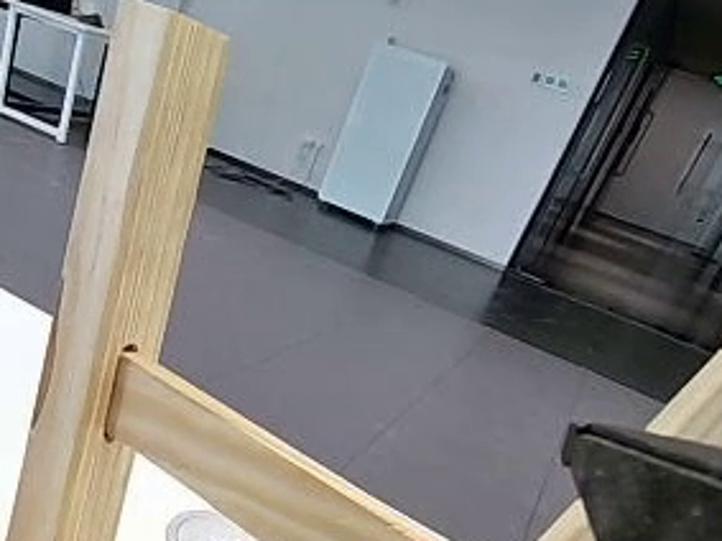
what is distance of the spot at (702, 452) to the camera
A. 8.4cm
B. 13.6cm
A.
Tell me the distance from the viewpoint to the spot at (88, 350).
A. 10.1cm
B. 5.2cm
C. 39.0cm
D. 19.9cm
D.
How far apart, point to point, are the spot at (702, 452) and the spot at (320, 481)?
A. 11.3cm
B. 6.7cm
A.
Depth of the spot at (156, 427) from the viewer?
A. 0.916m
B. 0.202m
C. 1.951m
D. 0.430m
B.
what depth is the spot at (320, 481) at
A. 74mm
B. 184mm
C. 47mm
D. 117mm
B.
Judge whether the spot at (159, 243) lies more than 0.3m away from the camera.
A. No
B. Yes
A.
